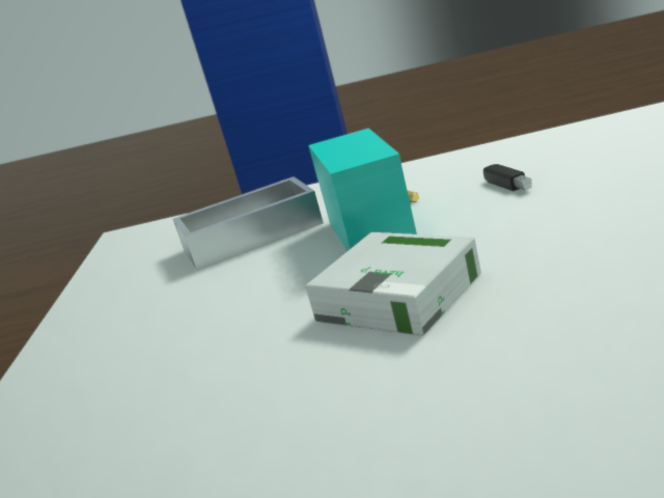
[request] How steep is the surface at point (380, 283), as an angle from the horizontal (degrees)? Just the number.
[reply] 0
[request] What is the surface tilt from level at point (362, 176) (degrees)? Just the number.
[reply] 90
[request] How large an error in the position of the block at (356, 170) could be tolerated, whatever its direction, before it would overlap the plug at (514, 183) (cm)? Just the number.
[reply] 7.9
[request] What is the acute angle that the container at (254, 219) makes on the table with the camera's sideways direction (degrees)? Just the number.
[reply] 21
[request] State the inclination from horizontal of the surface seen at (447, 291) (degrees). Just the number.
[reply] 90
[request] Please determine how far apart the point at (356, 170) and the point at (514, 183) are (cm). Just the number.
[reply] 13.5
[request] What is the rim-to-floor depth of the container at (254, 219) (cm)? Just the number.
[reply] 2.3
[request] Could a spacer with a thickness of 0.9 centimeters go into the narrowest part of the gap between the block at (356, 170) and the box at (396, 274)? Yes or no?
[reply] Yes.
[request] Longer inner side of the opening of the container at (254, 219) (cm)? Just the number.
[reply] 9.2
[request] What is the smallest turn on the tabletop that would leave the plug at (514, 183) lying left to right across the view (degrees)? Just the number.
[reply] 66
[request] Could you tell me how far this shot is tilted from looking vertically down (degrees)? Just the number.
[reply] 68
